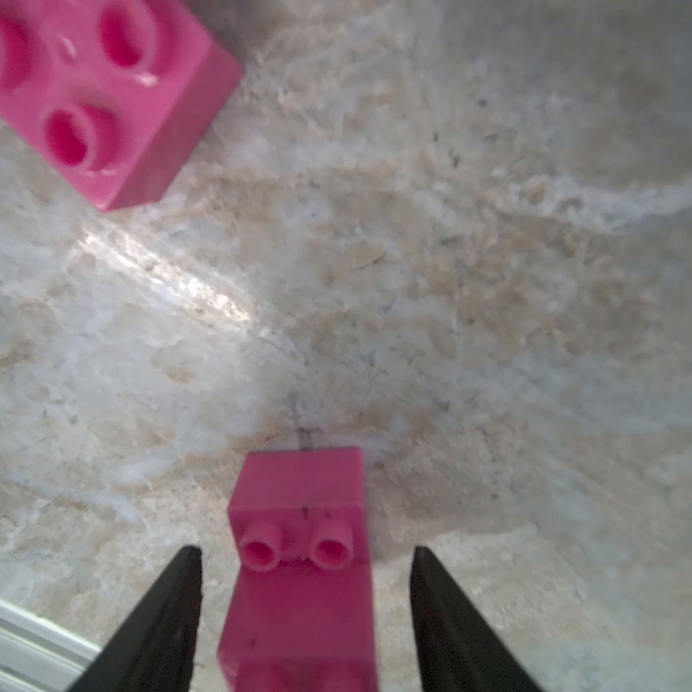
<question>Which direction on screen, down or up, brings the pink brick at pixel column 296, row 506 to the red lego at pixel column 111, row 80?</question>
<answer>up</answer>
<question>quick one: does the red lego at pixel column 111, row 80 move right or left to get to the pink brick at pixel column 296, row 506?</question>
<answer>right</answer>
<question>Seen from the camera, does the red lego at pixel column 111, row 80 have to move closer or farther to get over to the pink brick at pixel column 296, row 506?</question>
<answer>farther</answer>
<question>Is the pink brick at pixel column 296, row 506 narrow enough to grasp if the fingers open to 7 cm?</question>
<answer>yes</answer>
